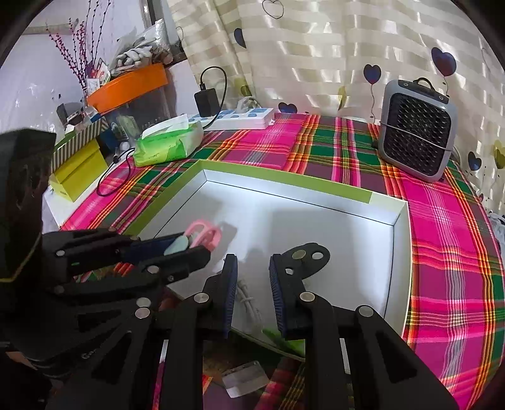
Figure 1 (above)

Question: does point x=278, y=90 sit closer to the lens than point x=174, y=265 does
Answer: no

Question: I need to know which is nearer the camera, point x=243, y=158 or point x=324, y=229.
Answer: point x=324, y=229

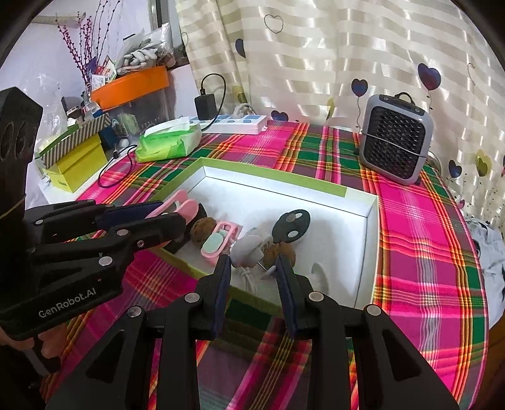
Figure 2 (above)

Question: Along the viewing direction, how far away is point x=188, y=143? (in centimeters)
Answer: 33.8 cm

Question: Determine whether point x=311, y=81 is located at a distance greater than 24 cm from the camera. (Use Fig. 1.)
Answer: yes

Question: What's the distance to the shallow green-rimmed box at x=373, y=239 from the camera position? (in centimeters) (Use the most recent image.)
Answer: 16.0 cm

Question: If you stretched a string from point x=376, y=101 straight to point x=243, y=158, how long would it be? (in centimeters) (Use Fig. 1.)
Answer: 31.9 cm

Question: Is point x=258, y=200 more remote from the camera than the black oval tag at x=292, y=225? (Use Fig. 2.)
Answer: yes

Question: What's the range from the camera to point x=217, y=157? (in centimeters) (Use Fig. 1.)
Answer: 30.8 cm

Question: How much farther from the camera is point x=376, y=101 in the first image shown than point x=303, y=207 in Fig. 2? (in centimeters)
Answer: 7.6 cm

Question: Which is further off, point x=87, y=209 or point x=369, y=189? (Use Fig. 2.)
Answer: point x=369, y=189

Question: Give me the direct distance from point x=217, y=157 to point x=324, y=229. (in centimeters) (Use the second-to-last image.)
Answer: 21.1 cm

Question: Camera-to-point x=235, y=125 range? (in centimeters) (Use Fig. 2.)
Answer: 41.0 cm

